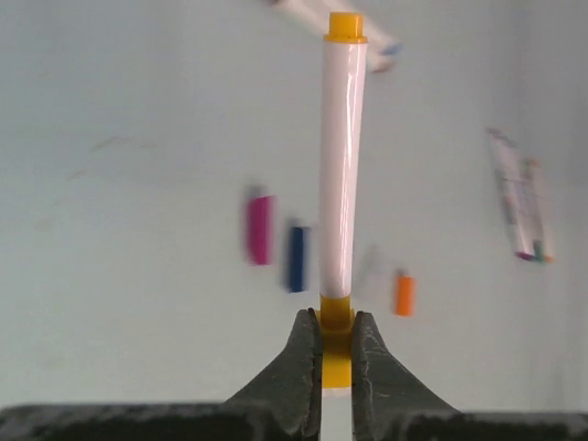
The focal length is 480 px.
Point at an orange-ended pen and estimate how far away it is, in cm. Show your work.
Location: (403, 281)
Endpoints: (403, 315), (405, 274)
Span in pixels = sqrt((405 - 403)^2 + (315 - 274)^2) = 41 px
Real span: about 3.2 cm
Depth = focal length * real span / span in pixels = 480 * 3.2 / 41 = 37.5 cm
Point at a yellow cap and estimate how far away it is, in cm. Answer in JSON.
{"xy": [345, 32], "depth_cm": 10.1}
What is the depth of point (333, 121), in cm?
10.9
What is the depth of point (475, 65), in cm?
44.9
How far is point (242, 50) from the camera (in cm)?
28.4
